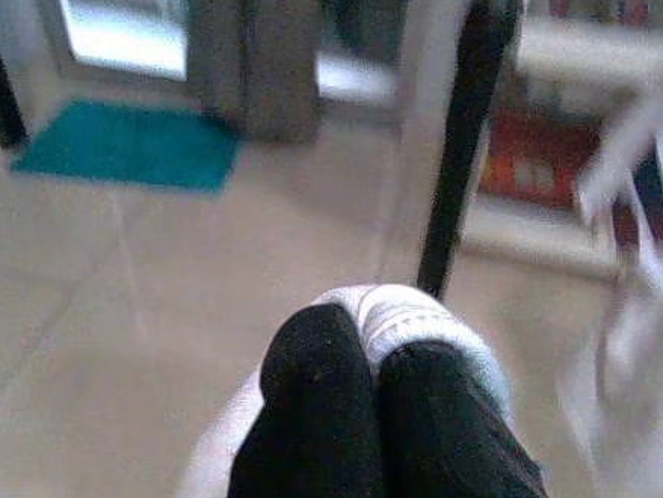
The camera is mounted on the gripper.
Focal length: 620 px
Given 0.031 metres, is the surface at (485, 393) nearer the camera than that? no
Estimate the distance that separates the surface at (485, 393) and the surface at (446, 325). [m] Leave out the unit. 0.013
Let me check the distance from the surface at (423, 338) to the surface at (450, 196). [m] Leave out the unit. 0.338
